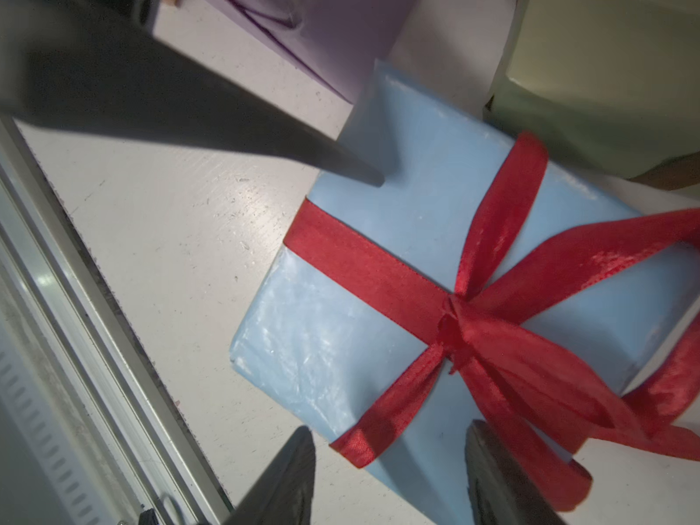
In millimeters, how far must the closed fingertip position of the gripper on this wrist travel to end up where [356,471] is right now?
133

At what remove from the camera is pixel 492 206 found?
10.1cm

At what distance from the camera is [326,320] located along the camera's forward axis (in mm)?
118

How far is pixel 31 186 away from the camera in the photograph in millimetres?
256

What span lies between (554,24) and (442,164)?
6.9 cm

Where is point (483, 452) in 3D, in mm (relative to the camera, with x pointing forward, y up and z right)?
(68, -42, 32)

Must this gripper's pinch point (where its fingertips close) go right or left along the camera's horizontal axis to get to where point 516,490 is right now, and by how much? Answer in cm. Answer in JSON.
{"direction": "right", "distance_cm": 2.7}

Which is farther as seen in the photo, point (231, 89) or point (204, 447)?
point (204, 447)

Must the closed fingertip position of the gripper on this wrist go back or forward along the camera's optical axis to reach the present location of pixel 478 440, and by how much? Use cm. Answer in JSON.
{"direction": "back", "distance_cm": 2.2}

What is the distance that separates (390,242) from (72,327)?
0.28 m

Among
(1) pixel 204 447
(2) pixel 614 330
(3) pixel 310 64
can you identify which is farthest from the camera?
(1) pixel 204 447

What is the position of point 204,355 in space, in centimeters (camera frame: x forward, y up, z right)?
(22.5, -6.5, -10.8)

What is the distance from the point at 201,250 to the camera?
223 mm

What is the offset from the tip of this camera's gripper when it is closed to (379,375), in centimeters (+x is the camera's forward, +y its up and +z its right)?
(2.0, 1.2, 0.6)

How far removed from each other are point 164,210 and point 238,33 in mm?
130

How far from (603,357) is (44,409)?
39.0 centimetres

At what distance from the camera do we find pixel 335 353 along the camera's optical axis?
11.8cm

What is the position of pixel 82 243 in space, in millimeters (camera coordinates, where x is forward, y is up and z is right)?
(249, 14, -215)

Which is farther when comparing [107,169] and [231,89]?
[107,169]

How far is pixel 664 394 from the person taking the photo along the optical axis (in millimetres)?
103

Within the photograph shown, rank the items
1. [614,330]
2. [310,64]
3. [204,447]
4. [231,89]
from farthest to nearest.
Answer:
[204,447], [310,64], [614,330], [231,89]

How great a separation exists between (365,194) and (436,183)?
0.03m

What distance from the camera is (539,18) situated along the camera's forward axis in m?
0.11

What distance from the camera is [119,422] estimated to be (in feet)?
0.79

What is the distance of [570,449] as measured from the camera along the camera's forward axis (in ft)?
0.30

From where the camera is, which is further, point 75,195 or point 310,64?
point 75,195

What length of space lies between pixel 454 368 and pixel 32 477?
1.240 ft
